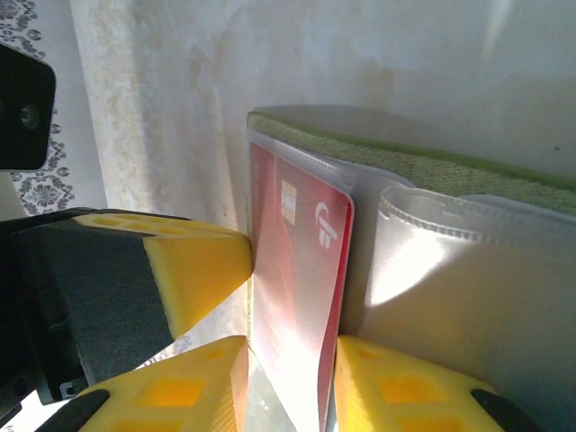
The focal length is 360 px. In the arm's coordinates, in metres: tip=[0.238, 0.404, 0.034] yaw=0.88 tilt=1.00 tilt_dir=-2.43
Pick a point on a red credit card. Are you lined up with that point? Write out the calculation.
Red credit card: at (301, 261)
Where the gripper would land if lowered straight down: (319, 340)
Error right in the image ~ -0.010 m
Error up in the image ~ 0.020 m
Image right, in the arm's axes = (cos(yaw), sin(yaw)) = (cos(0.88), sin(0.88)) = (0.637, 0.771)
Image up, in the arm's axes = (-sin(yaw), cos(yaw)) = (-0.771, 0.637)
Move = error right * image right + error up * image up = -0.010 * (0.637, 0.771) + 0.020 * (-0.771, 0.637) = (-0.022, 0.005) m
Goal = tip + move = (0.238, 0.404) + (-0.022, 0.005) = (0.216, 0.409) m
Length of the move = sqrt((-0.022)**2 + 0.005**2) = 0.023 m
Lined up (within 0.02 m)? 0.023 >= 0.02, so no
